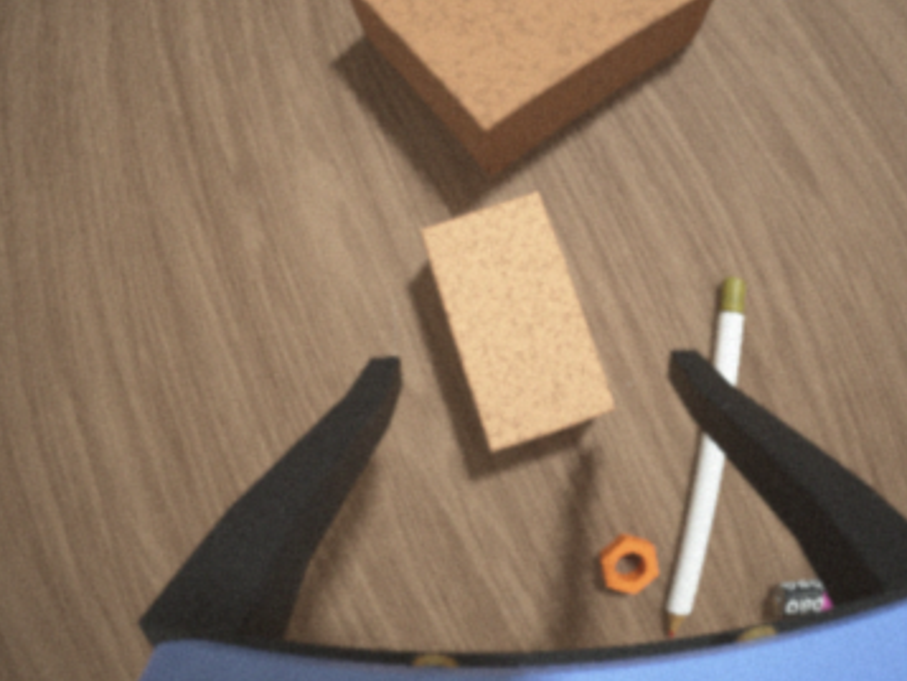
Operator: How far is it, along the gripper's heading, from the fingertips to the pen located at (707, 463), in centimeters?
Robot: about 2.8 centimeters
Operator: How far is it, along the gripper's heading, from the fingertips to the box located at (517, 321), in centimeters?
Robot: about 3.6 centimeters
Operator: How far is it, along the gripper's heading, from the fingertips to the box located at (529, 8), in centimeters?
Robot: about 7.9 centimeters
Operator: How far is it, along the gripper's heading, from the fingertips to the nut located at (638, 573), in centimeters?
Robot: about 1.2 centimeters
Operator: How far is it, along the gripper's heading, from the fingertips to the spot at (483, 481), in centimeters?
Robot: about 3.6 centimeters
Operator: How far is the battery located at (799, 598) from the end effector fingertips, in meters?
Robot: about 0.149 meters
